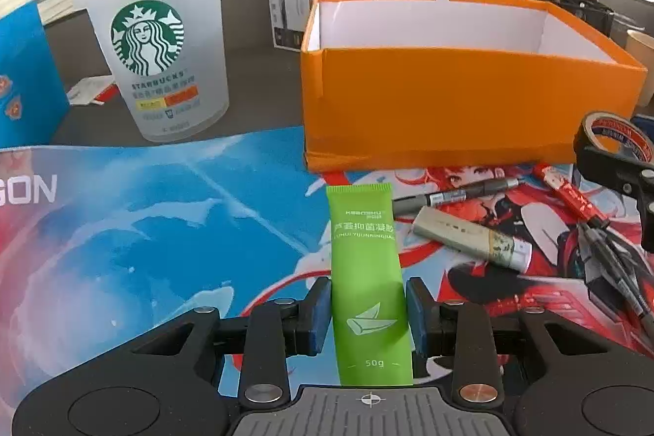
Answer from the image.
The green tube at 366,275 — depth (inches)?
About 5.8 in
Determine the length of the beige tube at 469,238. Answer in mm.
About 82 mm
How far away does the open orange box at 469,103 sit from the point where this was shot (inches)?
About 9.8 in
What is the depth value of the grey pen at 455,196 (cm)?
About 26.4 cm
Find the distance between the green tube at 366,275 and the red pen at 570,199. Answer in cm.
About 19.4 cm
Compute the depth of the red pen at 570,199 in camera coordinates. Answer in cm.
About 25.7 cm
